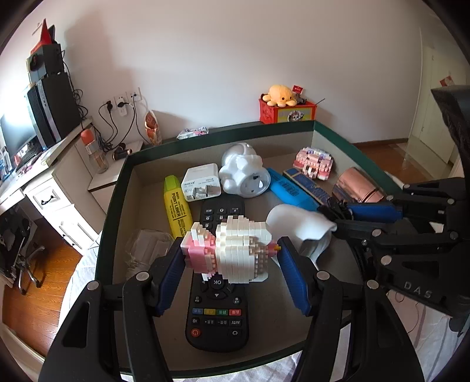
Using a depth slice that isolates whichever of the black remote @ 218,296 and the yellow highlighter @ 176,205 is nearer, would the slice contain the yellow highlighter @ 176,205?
no
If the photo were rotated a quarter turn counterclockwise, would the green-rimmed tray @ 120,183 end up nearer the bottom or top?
bottom
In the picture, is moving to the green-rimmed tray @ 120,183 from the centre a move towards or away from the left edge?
towards
